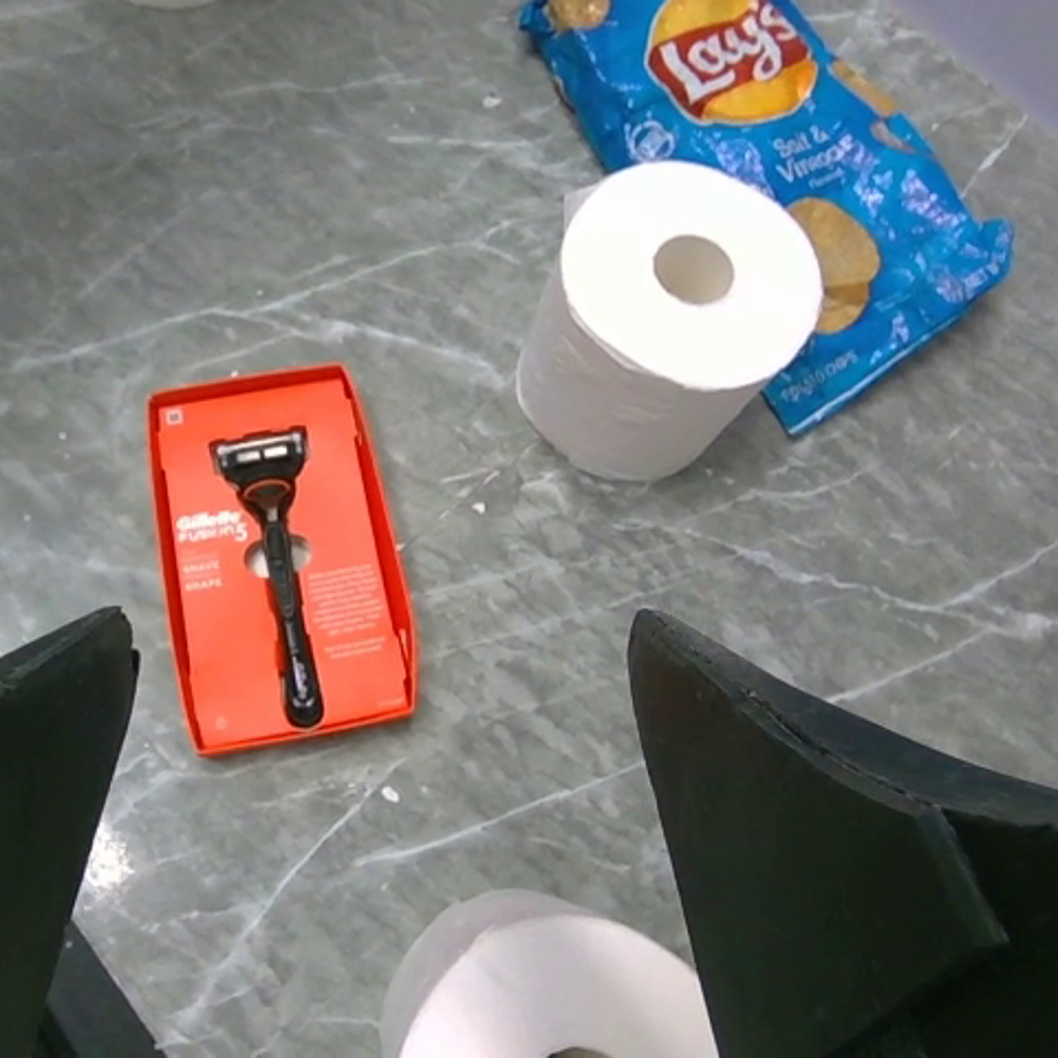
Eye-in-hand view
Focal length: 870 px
If this photo were printed across a two-page spread, which page would the blue chip bag at pixel (732, 87) be on, right or left?
Answer: Right
For someone standing in front of the camera and facing it, is the blue chip bag at pixel (732, 87) to their left or right?
Answer: Left
